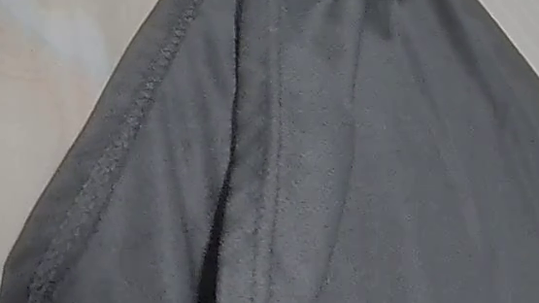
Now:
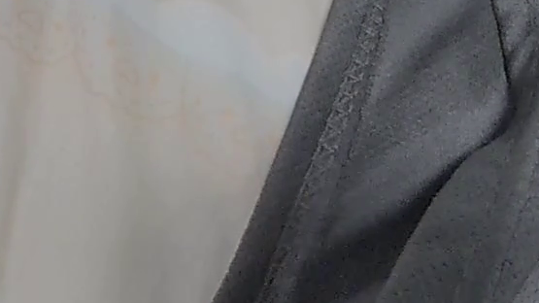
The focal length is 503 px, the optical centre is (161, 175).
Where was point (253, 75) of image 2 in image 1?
out of view
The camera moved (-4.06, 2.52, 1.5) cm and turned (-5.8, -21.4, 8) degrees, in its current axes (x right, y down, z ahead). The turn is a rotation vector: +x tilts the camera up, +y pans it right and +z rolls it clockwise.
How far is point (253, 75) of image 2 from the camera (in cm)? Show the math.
Same point in image 1: out of view, so can't triangulate
Depth ≈ 10.7 cm
